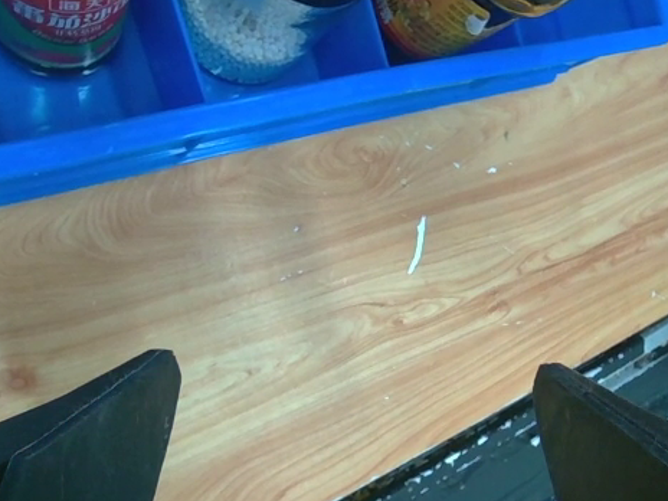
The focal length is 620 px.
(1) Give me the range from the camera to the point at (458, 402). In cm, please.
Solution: The camera is 35.2 centimeters from the point at (458, 402).
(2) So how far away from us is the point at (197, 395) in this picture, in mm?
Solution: The point at (197, 395) sits about 288 millimeters away.
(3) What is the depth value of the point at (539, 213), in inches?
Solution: Close to 15.4 inches.
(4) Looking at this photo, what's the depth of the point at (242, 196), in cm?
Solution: I'd say 30.6 centimeters.
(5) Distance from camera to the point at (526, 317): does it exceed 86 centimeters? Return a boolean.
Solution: false
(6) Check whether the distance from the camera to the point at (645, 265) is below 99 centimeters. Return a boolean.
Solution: true
